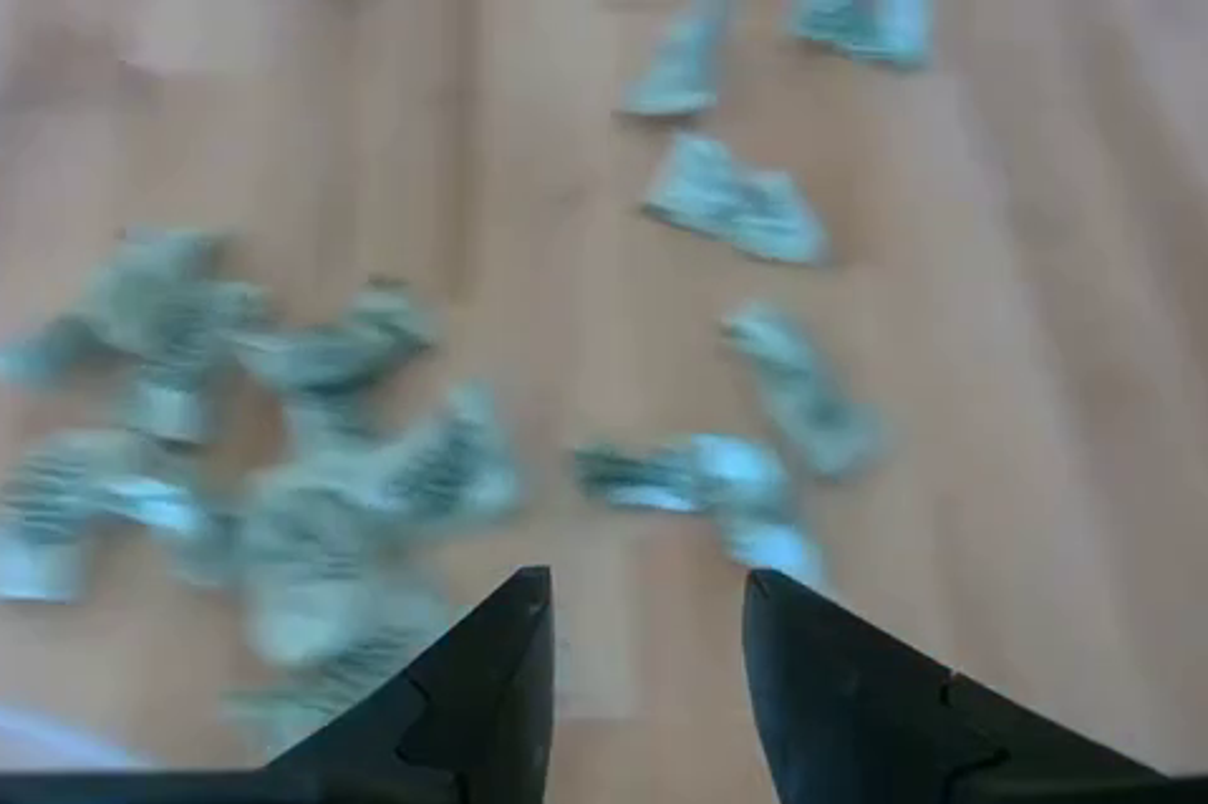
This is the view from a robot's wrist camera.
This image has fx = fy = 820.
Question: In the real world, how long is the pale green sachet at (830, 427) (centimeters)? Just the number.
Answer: 5.9

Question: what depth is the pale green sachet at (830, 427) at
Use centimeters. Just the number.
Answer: 23.5

